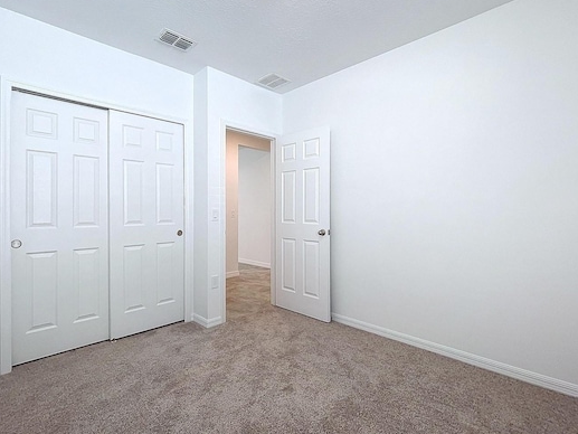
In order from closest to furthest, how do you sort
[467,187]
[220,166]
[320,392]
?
[320,392] → [467,187] → [220,166]

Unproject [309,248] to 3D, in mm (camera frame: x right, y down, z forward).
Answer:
(213, 340, 3452)

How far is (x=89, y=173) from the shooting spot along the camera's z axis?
8.51 ft

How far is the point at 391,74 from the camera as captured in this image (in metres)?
2.86

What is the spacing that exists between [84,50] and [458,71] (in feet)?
10.0

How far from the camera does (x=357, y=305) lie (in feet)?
10.4

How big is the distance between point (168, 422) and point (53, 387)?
3.01ft

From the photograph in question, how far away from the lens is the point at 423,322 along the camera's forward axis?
2722 millimetres

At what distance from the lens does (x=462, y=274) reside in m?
2.51

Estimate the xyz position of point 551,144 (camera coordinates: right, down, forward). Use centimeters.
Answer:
(171, -48, 211)

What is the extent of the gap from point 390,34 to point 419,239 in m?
1.73

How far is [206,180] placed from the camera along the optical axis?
3.09 meters

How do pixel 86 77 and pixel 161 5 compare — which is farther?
pixel 86 77

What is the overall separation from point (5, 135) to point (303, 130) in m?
2.66

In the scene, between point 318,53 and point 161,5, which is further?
point 318,53

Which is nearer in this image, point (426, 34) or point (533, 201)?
point (533, 201)

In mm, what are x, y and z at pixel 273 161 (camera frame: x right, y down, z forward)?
(-199, -687, 3807)

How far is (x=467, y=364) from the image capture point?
2.46 metres

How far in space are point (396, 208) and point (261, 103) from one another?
194cm

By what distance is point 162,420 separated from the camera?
1734mm

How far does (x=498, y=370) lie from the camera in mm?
2334

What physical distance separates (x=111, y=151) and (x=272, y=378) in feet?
7.52

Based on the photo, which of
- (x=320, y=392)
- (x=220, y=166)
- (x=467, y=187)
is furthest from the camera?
(x=220, y=166)
